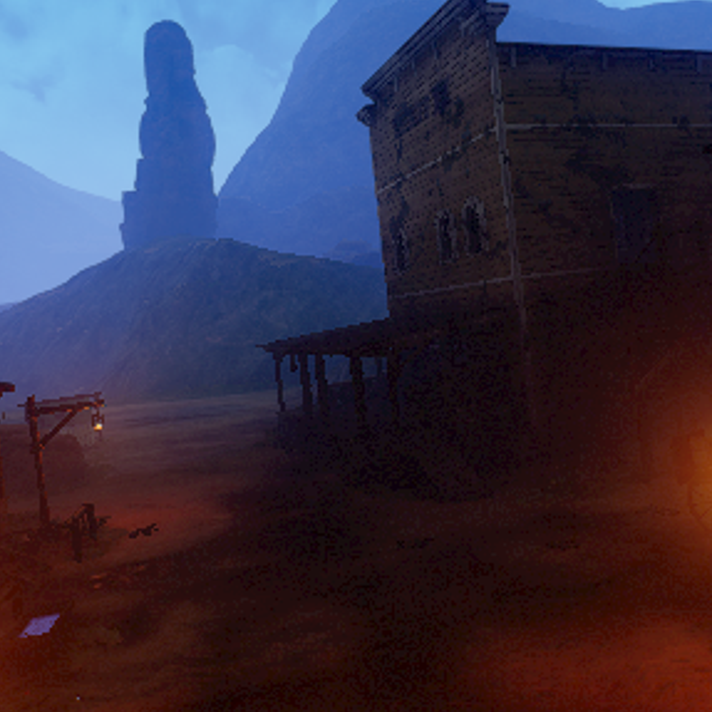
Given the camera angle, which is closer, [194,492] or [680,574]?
[680,574]

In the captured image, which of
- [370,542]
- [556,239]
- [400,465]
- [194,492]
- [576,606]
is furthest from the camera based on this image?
[194,492]

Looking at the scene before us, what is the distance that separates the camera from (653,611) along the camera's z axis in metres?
10.6

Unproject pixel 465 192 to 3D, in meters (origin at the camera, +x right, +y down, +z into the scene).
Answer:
(3.29, -4.84, 22.76)

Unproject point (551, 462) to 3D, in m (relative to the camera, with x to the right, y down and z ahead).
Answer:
(5.30, 2.78, 20.78)

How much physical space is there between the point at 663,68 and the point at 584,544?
15.1 metres

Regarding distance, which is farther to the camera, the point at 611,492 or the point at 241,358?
the point at 241,358

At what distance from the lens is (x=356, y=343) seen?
20.6 metres

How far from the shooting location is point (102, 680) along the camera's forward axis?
11.2 meters

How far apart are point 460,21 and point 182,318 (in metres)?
51.0

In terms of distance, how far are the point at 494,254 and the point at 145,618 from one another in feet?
42.3

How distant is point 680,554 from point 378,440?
35.0 feet

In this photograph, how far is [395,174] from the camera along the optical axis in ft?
91.3

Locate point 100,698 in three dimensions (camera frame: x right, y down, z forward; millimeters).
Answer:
(-3120, 4262, 10686)

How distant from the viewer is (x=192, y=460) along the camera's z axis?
29.4 metres

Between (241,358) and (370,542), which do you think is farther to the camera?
(241,358)

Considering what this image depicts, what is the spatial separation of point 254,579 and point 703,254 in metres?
13.9

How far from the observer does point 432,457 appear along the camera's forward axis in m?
19.5

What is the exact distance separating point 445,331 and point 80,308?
2748 inches

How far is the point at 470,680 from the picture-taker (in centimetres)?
948

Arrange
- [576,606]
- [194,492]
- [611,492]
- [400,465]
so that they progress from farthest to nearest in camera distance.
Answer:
[194,492]
[400,465]
[611,492]
[576,606]

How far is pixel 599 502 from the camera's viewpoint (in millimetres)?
16314

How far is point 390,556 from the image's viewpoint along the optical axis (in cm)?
1472
